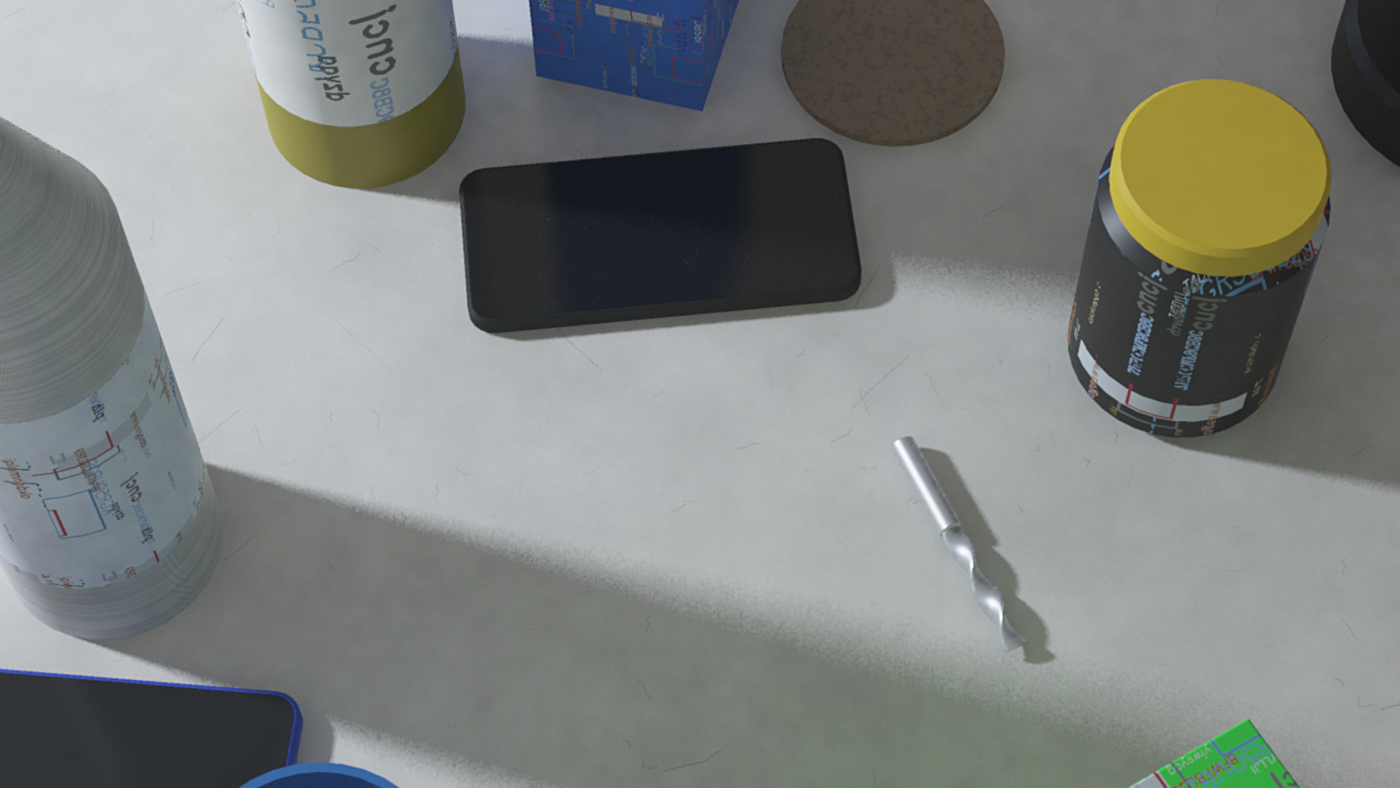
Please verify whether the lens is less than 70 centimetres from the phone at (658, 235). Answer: no
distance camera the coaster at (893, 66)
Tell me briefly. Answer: Somewhere near 105.4 centimetres.
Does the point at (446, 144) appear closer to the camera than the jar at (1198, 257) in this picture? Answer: no
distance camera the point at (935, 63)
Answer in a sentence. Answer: The camera is 105.4 centimetres from the point at (935, 63).
